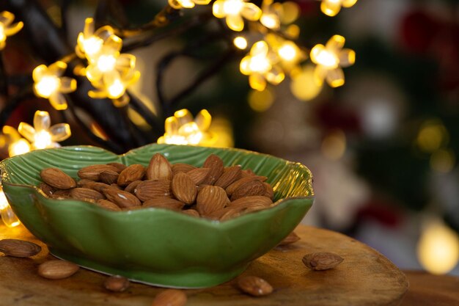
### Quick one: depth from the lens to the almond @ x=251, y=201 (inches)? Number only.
20.0

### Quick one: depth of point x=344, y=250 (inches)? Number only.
22.5

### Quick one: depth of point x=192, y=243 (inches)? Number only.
18.7

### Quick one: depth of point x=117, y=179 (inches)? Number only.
21.3

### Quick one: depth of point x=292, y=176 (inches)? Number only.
21.8

